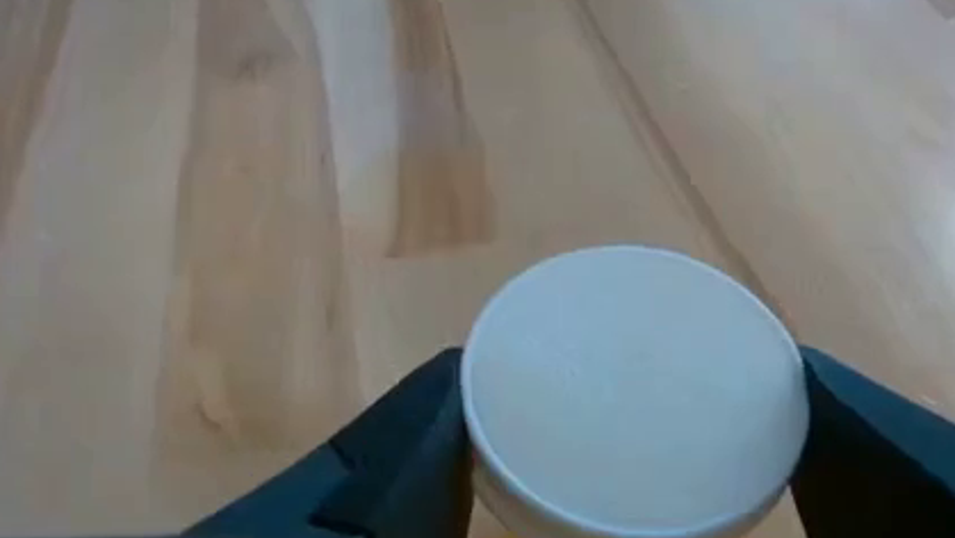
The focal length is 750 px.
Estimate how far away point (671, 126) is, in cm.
24.0
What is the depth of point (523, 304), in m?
0.097
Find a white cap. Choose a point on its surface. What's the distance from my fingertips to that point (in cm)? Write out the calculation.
Where the fingertips would meet: pixel (650, 393), depth ~ 10.9 cm
White cap: pixel (630, 368), depth ~ 9.1 cm
Forward = object depth - fingertip depth = 9.1 - 10.9 = -1.8 cm
Right of the fingertips ~ -0.4 cm
Down from the fingertips ~ -0.6 cm
Straight-line distance = sqrt(forward**2 + right**2 + down**2) = sqrt((-1.8)**2 + (-0.4)**2 + (-0.6)**2) = 1.9 cm
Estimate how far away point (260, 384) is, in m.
0.168
